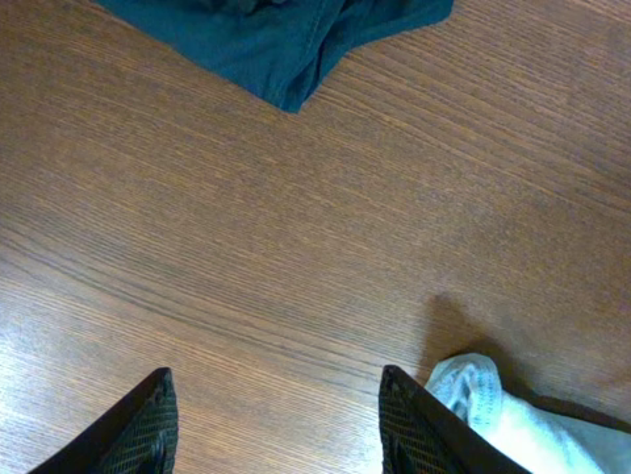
The depth at the spot at x=57, y=156 is 0.25 m.
The depth at the spot at x=29, y=107 is 0.25 m.
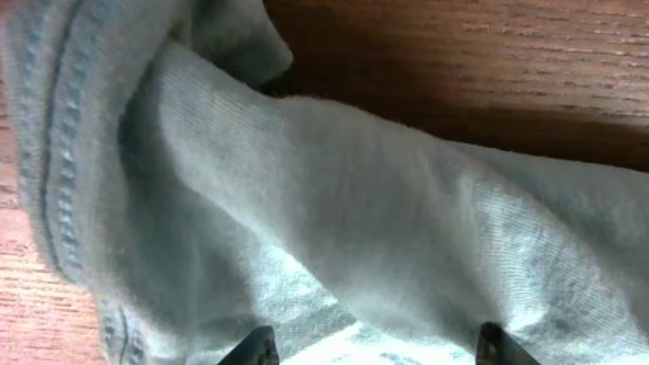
The depth at the spot at x=239, y=91 is 0.09 m.
The depth at the spot at x=615, y=148 is 0.10 m.
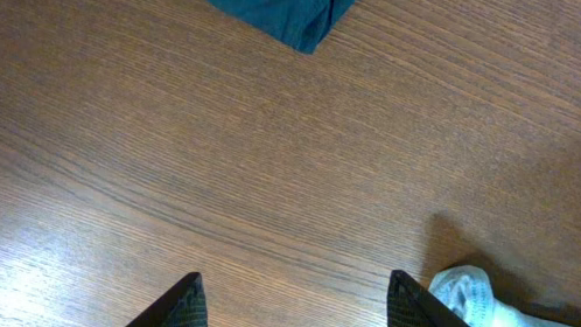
The depth at the spot at x=100, y=105 is 0.27 m.
The depth at the spot at x=352, y=268 is 0.29 m.
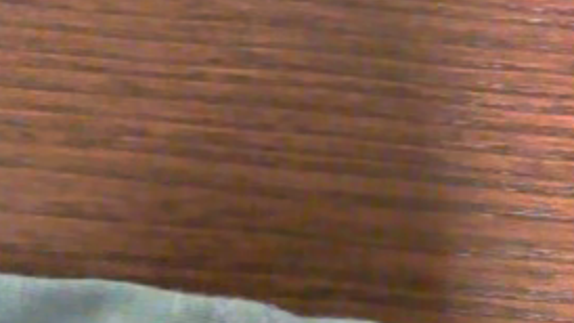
The depth at the spot at x=42, y=321 is 0.10 m.
The depth at the spot at x=323, y=303 is 0.10 m.
